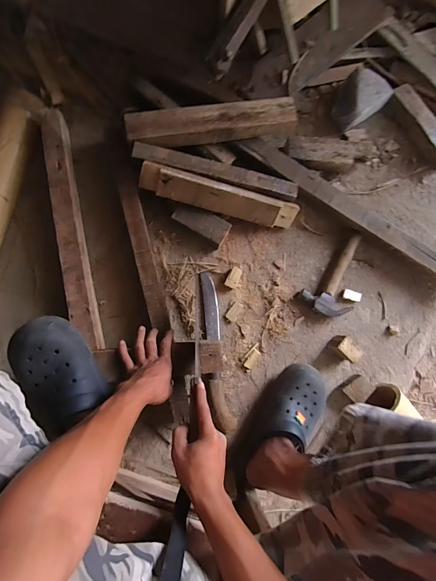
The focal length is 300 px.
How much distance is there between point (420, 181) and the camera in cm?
80.8

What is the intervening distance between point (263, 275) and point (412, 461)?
45.8 centimetres

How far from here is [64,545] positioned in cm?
21.4

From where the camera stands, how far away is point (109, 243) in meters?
0.716

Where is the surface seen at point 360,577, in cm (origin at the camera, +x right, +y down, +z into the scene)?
(15.0, 30.1, 31.7)

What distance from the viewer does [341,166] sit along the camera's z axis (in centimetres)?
74.0

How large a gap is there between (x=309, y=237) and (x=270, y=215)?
13.3 cm

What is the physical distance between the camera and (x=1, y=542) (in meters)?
0.200

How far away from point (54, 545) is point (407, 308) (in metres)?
0.826

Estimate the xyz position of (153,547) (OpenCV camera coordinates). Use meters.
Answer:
(-0.079, 0.317, 0.372)

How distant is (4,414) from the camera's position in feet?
1.081

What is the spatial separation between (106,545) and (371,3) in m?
1.205

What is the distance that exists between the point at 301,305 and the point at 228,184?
0.329m

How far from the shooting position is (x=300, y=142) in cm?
74.1

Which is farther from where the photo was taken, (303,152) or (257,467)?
(303,152)

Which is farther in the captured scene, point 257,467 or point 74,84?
point 74,84

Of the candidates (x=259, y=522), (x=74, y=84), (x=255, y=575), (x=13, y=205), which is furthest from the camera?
(x=74, y=84)

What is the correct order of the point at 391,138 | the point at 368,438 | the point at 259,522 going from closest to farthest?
the point at 368,438
the point at 259,522
the point at 391,138

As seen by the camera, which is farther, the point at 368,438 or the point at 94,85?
the point at 94,85

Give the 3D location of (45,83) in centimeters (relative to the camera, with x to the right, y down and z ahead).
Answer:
(-40.6, -48.8, 71.0)

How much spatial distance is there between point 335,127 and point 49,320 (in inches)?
32.02

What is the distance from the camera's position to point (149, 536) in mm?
433

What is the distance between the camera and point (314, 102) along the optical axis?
807 millimetres
